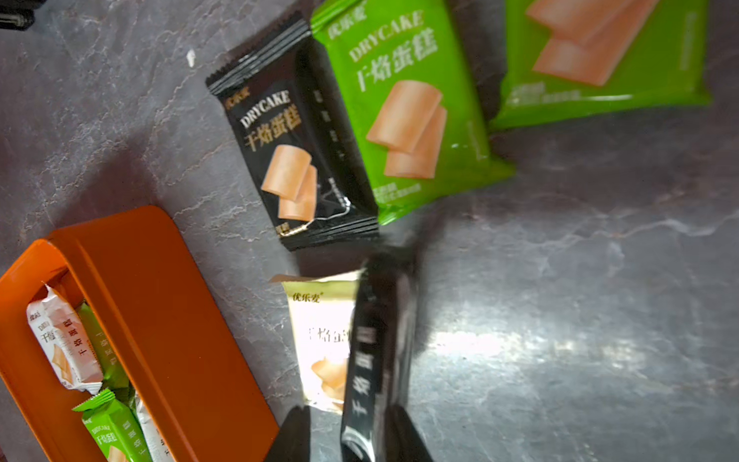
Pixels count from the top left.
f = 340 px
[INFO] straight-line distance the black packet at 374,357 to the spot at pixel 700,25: 12.3 centimetres
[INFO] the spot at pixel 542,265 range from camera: 13.2 centimetres
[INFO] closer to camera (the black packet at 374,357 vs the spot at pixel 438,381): The black packet at 374,357
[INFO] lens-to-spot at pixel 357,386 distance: 12.0 centimetres
